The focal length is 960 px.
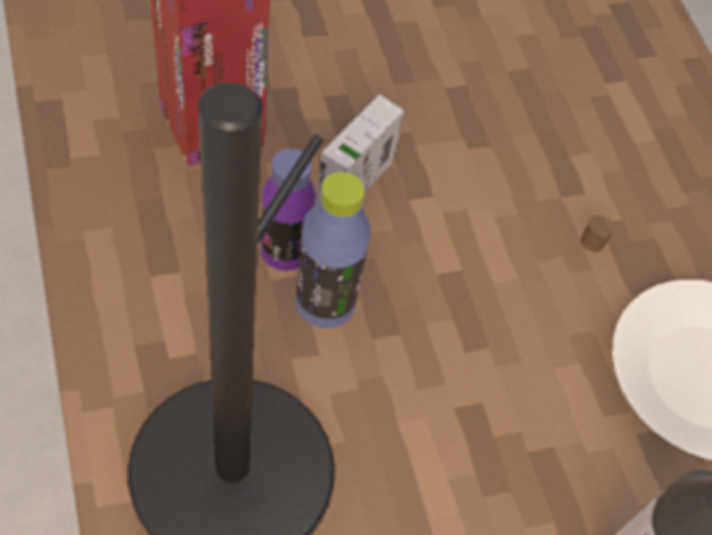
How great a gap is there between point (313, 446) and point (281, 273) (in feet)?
0.553

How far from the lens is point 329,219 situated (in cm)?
69.9

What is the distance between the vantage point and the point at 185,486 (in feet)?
2.277

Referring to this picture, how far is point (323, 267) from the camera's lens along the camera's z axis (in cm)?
72.8

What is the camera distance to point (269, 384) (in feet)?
2.459

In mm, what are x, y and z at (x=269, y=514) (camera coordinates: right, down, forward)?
(-64, 180, 689)

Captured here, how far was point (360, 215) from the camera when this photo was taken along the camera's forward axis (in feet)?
2.321

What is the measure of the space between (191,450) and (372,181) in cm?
31.0

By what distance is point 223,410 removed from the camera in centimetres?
60.0

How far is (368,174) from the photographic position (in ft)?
2.839

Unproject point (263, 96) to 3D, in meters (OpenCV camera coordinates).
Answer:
(-0.079, -0.145, 0.846)

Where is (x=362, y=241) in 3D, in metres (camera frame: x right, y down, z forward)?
(0.005, -0.018, 0.718)

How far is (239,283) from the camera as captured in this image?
1.573 ft

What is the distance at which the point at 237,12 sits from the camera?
0.760 m

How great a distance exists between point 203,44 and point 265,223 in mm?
313

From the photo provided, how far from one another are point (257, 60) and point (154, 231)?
6.59 inches
